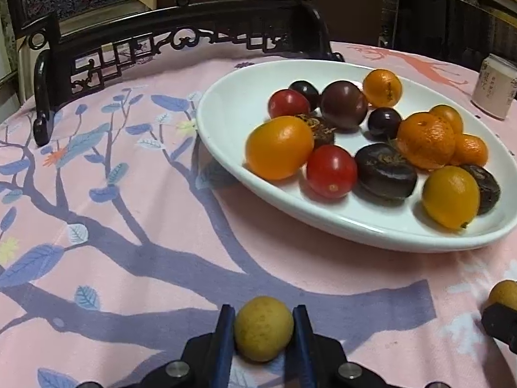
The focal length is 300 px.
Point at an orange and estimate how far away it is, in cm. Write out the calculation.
Position in the image: (279, 147)
Opposite edges: (258, 126), (299, 167)
Size in the image = sqrt((299 - 258)^2 + (167 - 126)^2) = 58 px
True size: about 3.2 cm
Depth = focal length * true size / size in the image = 300 * 3.2 / 58 = 16.6 cm
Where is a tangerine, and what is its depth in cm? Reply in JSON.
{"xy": [471, 151], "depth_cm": 17.9}
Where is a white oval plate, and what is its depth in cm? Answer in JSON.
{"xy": [233, 107], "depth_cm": 22.1}
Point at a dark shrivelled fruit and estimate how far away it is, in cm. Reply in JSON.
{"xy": [384, 173], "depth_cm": 15.5}
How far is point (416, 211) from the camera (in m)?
0.167
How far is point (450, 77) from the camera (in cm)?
41.2
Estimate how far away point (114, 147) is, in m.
0.219
